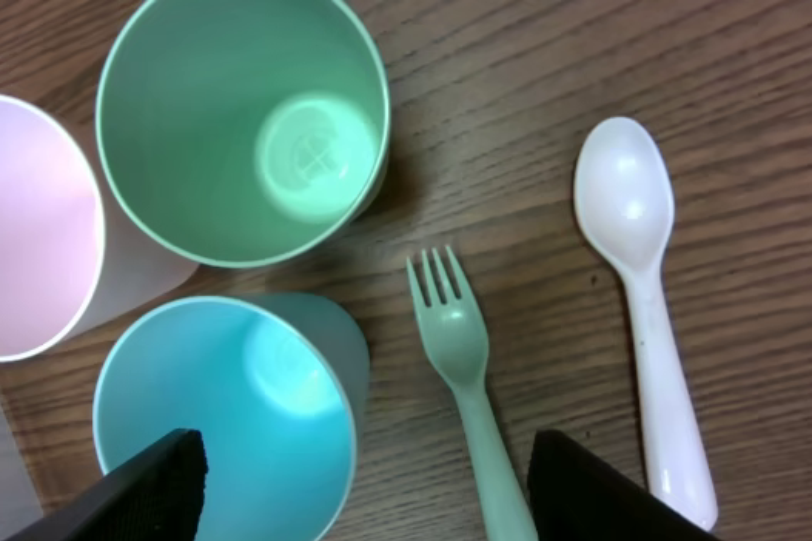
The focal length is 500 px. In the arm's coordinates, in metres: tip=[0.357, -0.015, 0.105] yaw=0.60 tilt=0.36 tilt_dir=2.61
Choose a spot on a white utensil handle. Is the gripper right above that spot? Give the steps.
White utensil handle: at (680, 483)
Going straight down, the gripper lands at: (403, 330)
Offset right in the image ≈ 0.107 m
Offset up in the image ≈ -0.054 m
Image right, in the arm's axes = (cos(yaw), sin(yaw)) = (cos(0.60), sin(0.60)) = (0.825, 0.565)
Image up, in the arm's axes = (-sin(yaw), cos(yaw)) = (-0.565, 0.825)
Move = offset right × image right + offset up × image up = 0.107 × (0.825, 0.565) + (-0.054) × (-0.565, 0.825) = (0.119, 0.016) m
New position = tip + move = (0.357, -0.015) + (0.119, 0.016) = (0.476, 0.001) m
Distance to move = √(0.119² + 0.016²) = 0.120 m
Lined up (within 0.02 m)? 0.120 ≥ 0.02, so no
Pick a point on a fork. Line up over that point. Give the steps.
Fork: at (450, 321)
Going straight down, the gripper lands at: (403, 330)
Offset right in the image ≈ 0.019 m
Offset up in the image ≈ 0.005 m
Image right, in the arm's axes = (cos(yaw), sin(yaw)) = (cos(0.60), sin(0.60)) = (0.825, 0.565)
Image up, in the arm's axes = (-sin(yaw), cos(yaw)) = (-0.565, 0.825)
Move = offset right × image right + offset up × image up = 0.019 × (0.825, 0.565) + 0.005 × (-0.565, 0.825) = (0.013, 0.015) m
New position = tip + move = (0.357, -0.015) + (0.013, 0.015) = (0.370, 0.000) m
Distance to move = √(0.013² + 0.015²) = 0.01985 m
Lined up already (within 0.02 m)? 0.01985 < 0.02, so yes
